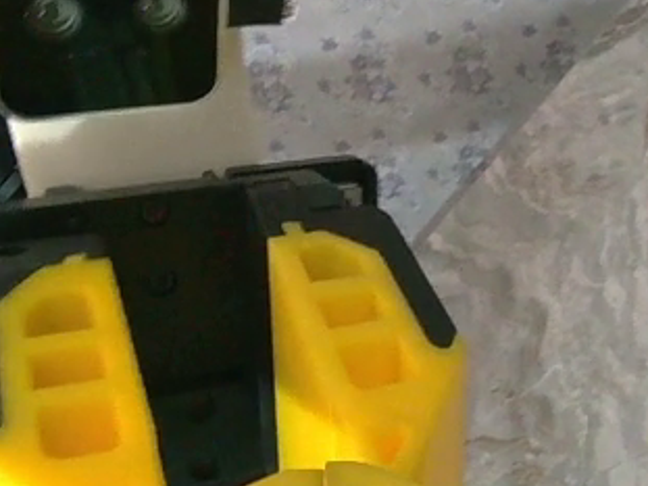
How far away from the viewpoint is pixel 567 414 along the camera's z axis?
453 millimetres

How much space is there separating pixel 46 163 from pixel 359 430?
0.091 meters

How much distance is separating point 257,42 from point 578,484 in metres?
0.394

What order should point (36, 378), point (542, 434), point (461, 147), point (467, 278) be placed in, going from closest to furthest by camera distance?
point (36, 378) < point (542, 434) < point (467, 278) < point (461, 147)

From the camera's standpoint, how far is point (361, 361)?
0.430 feet

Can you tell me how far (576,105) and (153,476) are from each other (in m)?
0.543

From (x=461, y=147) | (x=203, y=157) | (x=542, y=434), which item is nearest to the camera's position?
(x=203, y=157)

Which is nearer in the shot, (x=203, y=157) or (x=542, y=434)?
(x=203, y=157)

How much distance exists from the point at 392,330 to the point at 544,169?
47.6 cm

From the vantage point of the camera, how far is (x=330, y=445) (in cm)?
12.3

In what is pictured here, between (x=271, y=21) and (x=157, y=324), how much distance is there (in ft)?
0.216

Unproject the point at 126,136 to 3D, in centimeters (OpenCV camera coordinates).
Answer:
(-4.1, -2.2, 16.7)

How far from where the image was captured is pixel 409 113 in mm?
686

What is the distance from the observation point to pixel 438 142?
2.306 feet

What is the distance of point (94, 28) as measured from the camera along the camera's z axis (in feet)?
0.483

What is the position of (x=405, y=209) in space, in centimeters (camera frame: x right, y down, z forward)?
(7.2, -3.0, 72.2)

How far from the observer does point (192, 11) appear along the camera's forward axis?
5.91 inches

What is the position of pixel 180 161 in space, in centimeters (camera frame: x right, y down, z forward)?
(-3.1, -1.8, 17.6)

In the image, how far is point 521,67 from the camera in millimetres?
693

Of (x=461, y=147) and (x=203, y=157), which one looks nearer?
(x=203, y=157)

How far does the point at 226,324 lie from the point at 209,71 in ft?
0.175

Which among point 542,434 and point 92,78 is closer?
point 92,78

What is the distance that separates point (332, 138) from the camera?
0.679 metres
